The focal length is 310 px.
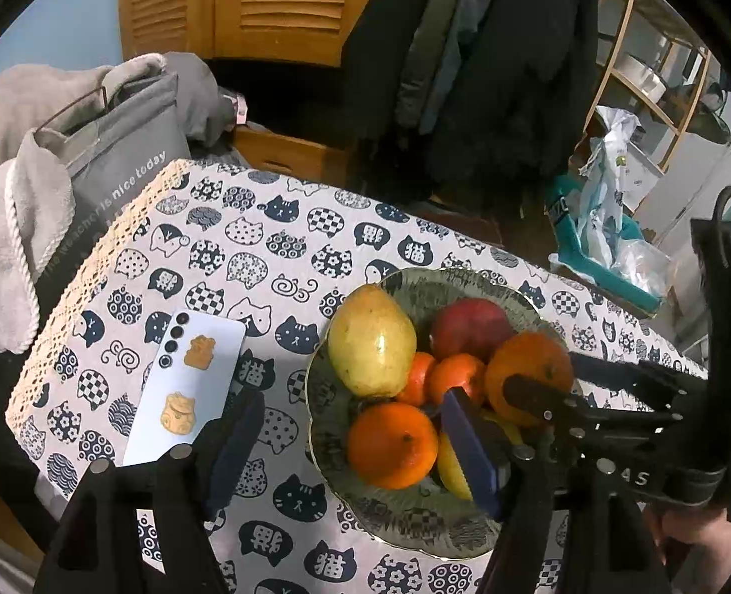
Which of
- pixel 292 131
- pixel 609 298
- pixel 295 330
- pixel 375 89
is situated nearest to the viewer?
pixel 295 330

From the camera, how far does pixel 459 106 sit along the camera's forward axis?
401mm

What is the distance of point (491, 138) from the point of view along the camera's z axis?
0.45m

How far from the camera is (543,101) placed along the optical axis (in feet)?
1.35

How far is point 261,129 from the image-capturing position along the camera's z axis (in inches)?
28.11

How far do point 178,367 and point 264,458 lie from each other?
102 mm

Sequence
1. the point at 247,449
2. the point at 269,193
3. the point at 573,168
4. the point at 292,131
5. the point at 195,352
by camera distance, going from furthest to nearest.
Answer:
the point at 292,131 → the point at 573,168 → the point at 269,193 → the point at 195,352 → the point at 247,449

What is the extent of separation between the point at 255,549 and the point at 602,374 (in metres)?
0.27

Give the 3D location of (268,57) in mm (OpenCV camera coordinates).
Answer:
(-203, -526, 493)

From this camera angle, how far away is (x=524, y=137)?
1.580 feet

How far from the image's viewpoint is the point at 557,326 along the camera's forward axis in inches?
12.01

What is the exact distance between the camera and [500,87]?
0.35 m

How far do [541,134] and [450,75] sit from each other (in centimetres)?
21.8

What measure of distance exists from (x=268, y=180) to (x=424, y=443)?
1.046 feet

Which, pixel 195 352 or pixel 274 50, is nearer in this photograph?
pixel 195 352

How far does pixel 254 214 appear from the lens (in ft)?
1.04

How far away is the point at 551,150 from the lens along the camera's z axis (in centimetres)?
46.4

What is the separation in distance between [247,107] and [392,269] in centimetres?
67.9

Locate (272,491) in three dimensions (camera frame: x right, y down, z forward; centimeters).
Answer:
(-6.8, 14.5, 18.8)

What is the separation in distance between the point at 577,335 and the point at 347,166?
60.0 centimetres

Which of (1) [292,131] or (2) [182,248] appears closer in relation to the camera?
(2) [182,248]

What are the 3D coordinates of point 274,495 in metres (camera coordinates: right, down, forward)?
(-0.066, 0.147, 0.186)

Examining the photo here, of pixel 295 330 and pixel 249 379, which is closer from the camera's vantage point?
pixel 249 379
